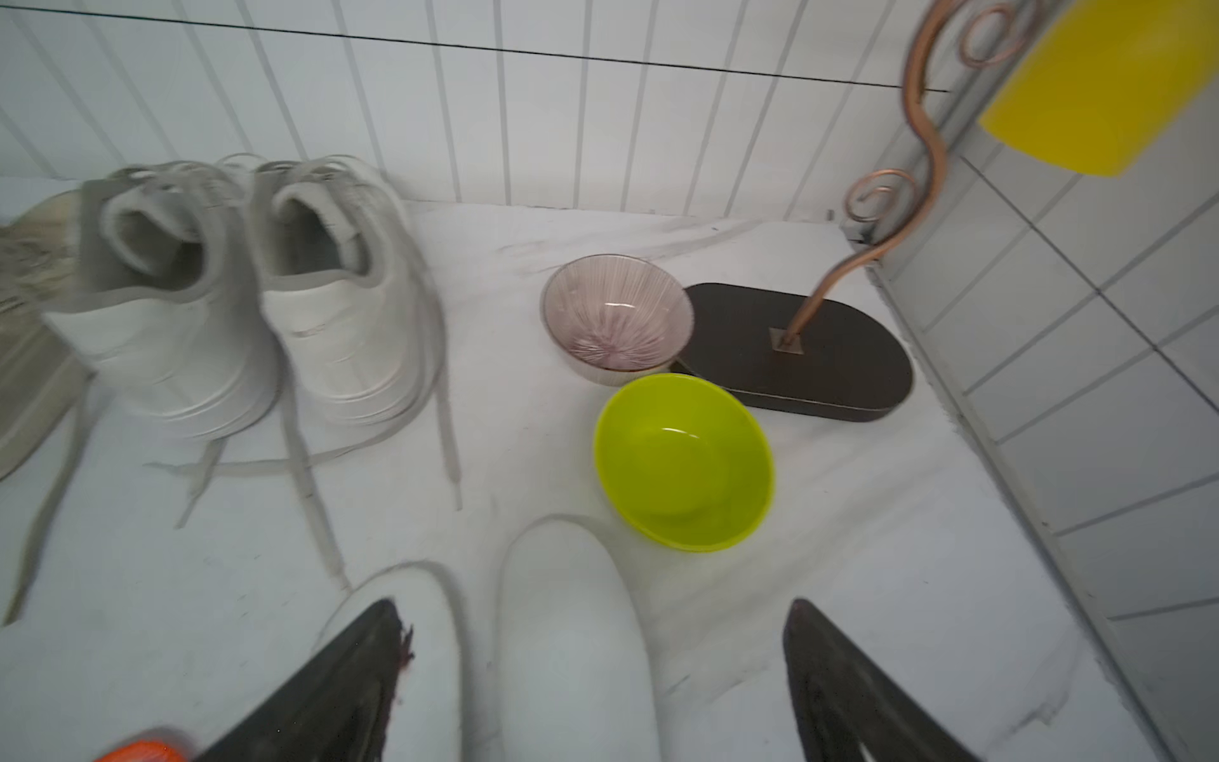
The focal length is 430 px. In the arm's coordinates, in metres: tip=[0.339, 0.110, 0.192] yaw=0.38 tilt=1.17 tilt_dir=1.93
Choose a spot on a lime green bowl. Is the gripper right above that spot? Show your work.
Lime green bowl: pixel (682, 463)
Spot straight below the gripper: (575, 703)
Gap right in the image ≈ 0.073 m
Gap up in the image ≈ 0.135 m
Image right, in the arm's axes = (cos(yaw), sin(yaw)) = (cos(0.38), sin(0.38)) = (0.929, 0.371)
Image up, in the arm's axes = (-sin(yaw), cos(yaw)) = (-0.371, 0.929)
Move = gap right × image right + gap up × image up = 0.073 × (0.929, 0.371) + 0.135 × (-0.371, 0.929) = (0.018, 0.152) m
Target = tip + move = (0.339, 0.110) + (0.018, 0.152) = (0.357, 0.262) m
Length of the move = √(0.018² + 0.152²) = 0.153 m
Lined up (within 0.02 m)? 0.153 ≥ 0.02, so no
